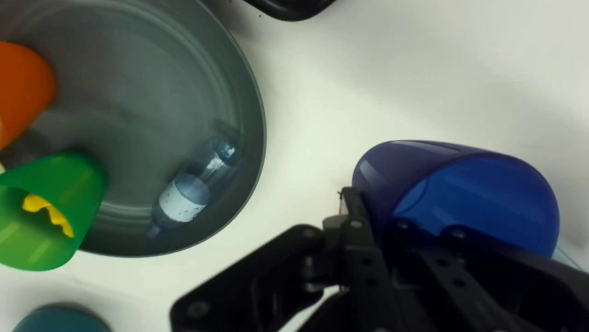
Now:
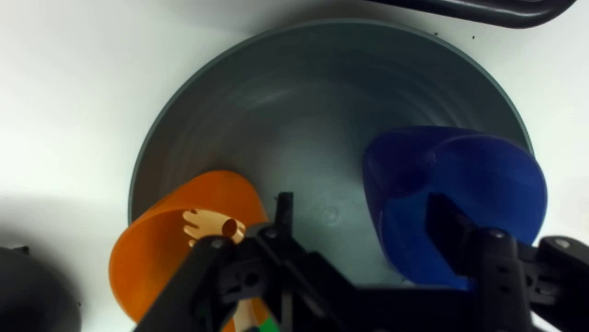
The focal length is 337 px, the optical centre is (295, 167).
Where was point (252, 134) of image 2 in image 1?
[58, 23]
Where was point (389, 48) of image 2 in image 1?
out of view
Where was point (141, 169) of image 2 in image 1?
out of view
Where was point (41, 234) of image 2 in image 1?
out of view
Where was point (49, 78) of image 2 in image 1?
out of view
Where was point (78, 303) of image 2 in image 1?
out of view
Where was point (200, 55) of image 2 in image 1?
out of view
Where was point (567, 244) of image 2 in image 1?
on the gripper
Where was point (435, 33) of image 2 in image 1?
out of view
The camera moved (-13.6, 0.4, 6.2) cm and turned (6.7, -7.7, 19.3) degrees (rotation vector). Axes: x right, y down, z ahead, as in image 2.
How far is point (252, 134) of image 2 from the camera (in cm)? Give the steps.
In image 1: (58, 23)
Lens distortion: small
With the camera's turn undone = (58, 23) rotated by (-6.7, 7.7, -19.3) degrees = (101, 145)
Parallax in x = 101 - 252 = -151 px
Pixels from centre = 101 - 295 = -194 px
Depth = (focal length · move right - pixels from centre · move ahead) / parallax = (337 · (-13.6) - (-194) · 6.2) / (-151) = (-4583.2 - (-1202.8)) / (-151) = -3380.4 / (-151) = 22.4 cm
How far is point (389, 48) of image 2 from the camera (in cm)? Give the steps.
In image 1: out of view, so can't triangulate
Depth by eye ≈ 18.7 cm
